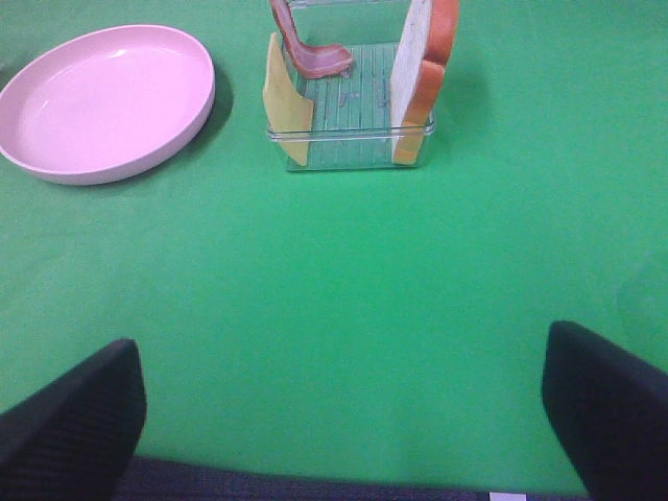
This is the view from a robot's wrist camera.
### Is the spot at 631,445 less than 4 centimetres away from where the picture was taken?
No.

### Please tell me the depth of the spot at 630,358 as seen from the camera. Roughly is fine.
10 centimetres.

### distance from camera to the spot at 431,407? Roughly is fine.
32 centimetres.

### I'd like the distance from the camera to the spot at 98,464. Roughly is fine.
10 centimetres.

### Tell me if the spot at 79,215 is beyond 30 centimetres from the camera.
Yes.

